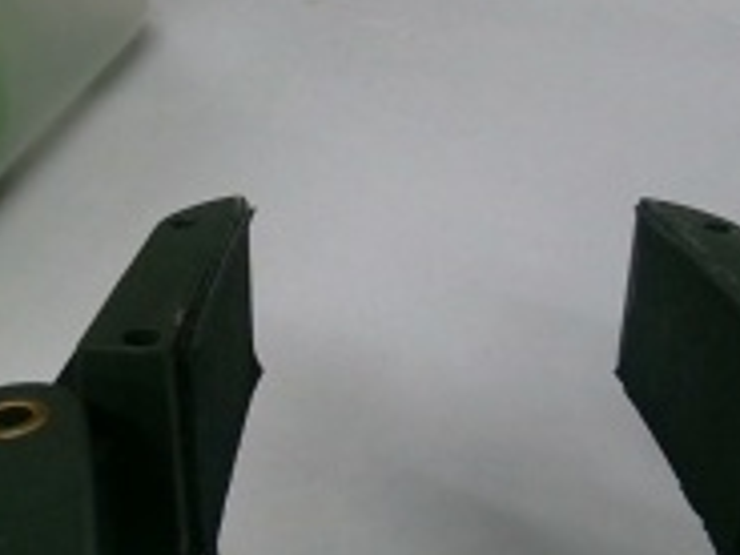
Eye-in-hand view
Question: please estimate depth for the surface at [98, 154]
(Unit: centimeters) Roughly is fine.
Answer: It's roughly 19 cm from the lens.

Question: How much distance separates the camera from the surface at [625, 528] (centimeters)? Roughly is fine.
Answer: Approximately 12 cm.

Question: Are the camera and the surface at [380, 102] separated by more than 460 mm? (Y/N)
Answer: N

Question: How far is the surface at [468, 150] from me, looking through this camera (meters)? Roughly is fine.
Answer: Maybe 0.18 m.

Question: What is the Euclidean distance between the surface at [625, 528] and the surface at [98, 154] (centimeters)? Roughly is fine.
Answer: About 13 cm, straight-line.

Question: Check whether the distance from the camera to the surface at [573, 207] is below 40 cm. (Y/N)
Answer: Y

